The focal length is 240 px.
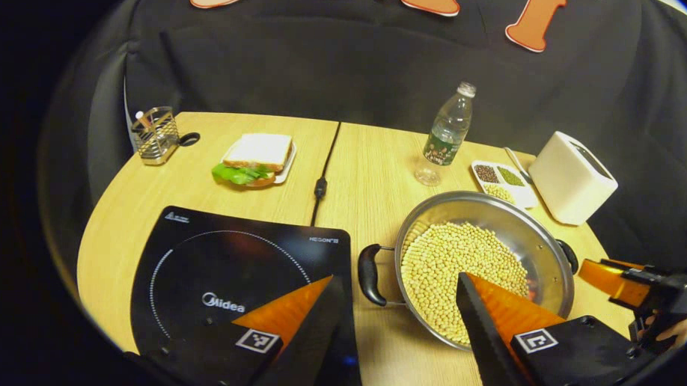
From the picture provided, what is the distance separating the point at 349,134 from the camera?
0.57 m

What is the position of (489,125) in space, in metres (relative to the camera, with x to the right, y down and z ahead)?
(0.391, -0.212, 0.541)

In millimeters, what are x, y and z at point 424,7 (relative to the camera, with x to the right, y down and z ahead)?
(137, -435, 330)

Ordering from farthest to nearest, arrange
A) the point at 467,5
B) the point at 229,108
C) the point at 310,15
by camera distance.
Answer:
the point at 229,108
the point at 310,15
the point at 467,5

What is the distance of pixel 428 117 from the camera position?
1.844ft

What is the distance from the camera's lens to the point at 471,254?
1.003 feet

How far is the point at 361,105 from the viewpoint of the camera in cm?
58.5

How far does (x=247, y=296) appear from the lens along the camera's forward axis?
21.1cm

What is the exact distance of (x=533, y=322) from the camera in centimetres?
6.6

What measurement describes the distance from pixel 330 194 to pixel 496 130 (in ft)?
1.67

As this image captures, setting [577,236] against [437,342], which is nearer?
[437,342]

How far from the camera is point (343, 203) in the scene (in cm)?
39.4

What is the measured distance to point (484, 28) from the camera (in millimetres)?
326

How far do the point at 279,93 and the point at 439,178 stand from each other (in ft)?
1.61

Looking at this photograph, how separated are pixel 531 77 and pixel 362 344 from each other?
68.3 centimetres

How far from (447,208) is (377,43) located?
43.1cm

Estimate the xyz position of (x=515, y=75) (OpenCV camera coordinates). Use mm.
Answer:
(387, -317, 389)

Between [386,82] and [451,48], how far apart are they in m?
0.18

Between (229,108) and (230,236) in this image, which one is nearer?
(230,236)

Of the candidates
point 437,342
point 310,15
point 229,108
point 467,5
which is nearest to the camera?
point 437,342

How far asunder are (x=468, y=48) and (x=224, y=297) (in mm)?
639

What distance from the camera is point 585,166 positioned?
0.30 metres
